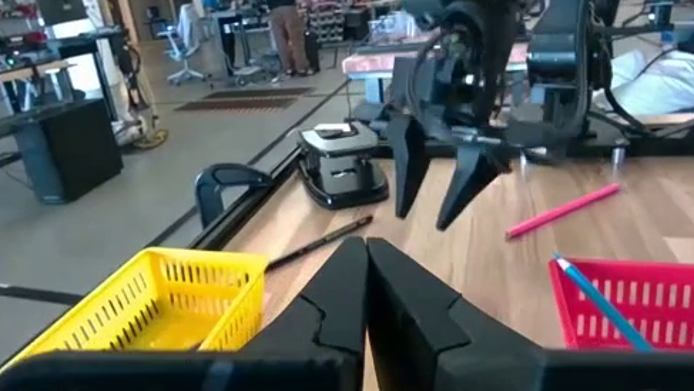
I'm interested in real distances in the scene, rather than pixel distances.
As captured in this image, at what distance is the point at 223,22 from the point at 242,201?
529.2 cm

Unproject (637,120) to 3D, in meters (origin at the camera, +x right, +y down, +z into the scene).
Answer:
(0.363, -0.094, 0.584)

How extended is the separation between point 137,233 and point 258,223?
2250 mm

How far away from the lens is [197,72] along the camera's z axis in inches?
218.80

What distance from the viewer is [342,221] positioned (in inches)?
19.88

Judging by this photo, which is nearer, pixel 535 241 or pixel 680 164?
pixel 535 241

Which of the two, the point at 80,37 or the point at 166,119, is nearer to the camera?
the point at 80,37

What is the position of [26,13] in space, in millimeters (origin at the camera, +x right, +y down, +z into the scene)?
(-2878, -1629, 3941)

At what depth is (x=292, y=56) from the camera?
5314mm

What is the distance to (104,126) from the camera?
324.9 cm

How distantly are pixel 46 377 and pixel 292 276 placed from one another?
0.390 metres

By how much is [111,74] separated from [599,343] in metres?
4.454

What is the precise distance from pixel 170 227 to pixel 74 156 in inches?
42.54

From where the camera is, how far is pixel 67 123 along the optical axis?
9.660ft

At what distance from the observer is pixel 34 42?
3.413 m

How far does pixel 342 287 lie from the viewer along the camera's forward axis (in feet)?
0.254

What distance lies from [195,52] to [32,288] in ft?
13.443

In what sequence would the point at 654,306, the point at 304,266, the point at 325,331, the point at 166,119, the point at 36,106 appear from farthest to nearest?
the point at 166,119 → the point at 36,106 → the point at 304,266 → the point at 654,306 → the point at 325,331

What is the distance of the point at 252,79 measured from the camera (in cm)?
563.8

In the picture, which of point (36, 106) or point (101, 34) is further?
point (101, 34)

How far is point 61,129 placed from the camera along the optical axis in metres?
2.909

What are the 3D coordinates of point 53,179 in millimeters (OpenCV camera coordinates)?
(-1906, -105, 2899)

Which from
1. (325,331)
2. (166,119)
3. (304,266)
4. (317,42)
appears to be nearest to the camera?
(325,331)
